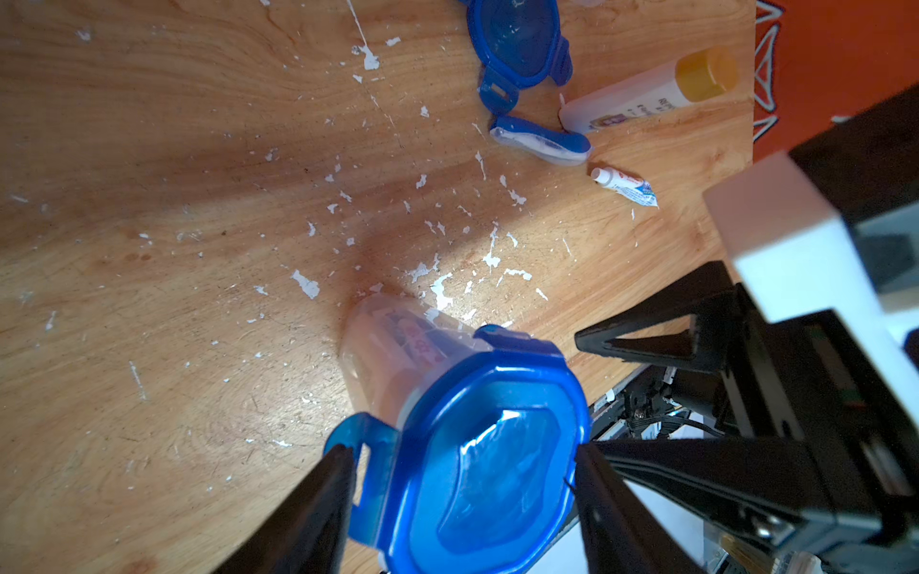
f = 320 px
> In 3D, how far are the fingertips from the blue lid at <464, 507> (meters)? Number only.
0.021
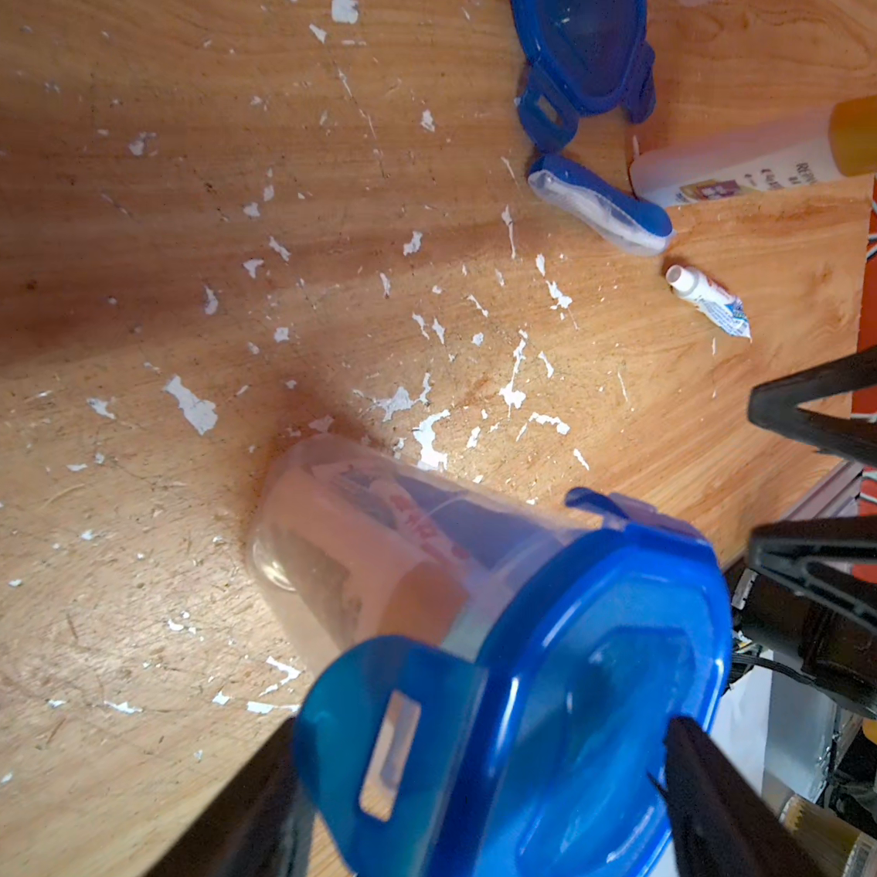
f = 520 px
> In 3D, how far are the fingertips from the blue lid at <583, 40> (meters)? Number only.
0.274
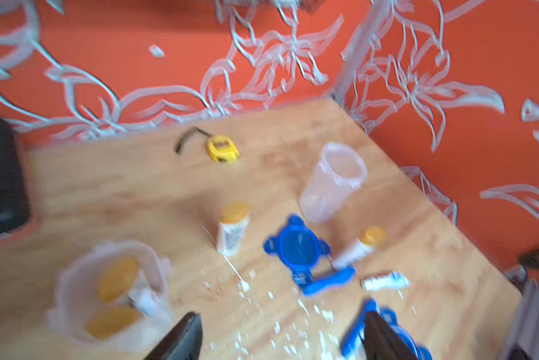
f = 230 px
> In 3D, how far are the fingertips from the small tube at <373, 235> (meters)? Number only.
0.277
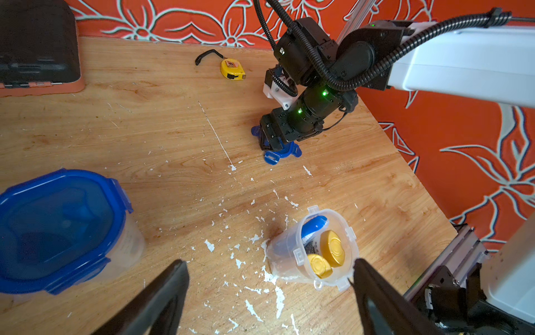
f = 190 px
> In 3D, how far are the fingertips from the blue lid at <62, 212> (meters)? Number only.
0.174
